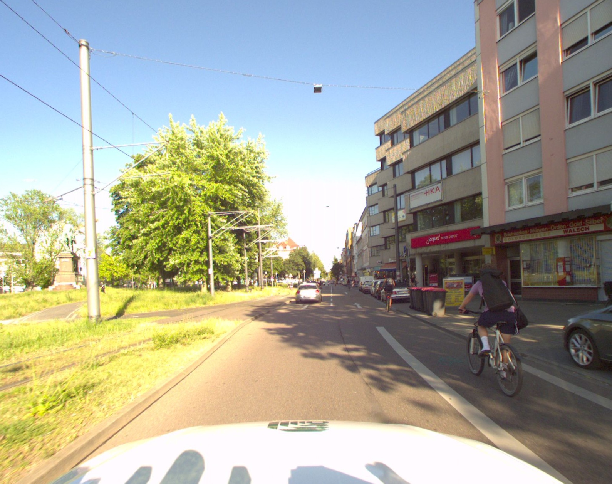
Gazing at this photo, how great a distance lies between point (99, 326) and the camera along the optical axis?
12784 mm

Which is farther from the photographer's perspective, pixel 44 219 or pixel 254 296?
pixel 44 219

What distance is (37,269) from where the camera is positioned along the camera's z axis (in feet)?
245

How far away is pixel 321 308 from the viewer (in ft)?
66.0

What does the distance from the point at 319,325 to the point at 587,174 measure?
13.2 m

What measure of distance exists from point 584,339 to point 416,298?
36.3ft

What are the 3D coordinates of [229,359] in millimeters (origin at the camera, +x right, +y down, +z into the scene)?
(-1522, 2291, 7106)

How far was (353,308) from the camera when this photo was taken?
787 inches

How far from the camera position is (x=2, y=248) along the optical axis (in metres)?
69.8

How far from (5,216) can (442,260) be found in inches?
3080

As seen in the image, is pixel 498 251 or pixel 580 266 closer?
pixel 580 266

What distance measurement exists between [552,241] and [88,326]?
20.8 meters

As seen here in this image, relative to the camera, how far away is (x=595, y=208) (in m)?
14.7

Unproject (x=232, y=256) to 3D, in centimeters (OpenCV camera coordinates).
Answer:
(-650, 133, 3256)

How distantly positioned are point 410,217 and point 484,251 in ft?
78.3

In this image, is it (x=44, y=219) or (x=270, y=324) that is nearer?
(x=270, y=324)

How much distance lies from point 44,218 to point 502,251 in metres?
86.1

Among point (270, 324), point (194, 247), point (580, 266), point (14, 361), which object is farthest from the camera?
point (194, 247)

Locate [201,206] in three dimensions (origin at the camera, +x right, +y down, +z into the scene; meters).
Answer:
(-8.81, -2.82, 31.34)

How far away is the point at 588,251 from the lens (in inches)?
652

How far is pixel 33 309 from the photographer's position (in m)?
22.8

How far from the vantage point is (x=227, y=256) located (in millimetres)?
32029

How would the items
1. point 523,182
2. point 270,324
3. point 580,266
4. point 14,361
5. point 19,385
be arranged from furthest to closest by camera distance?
point 523,182, point 580,266, point 270,324, point 14,361, point 19,385
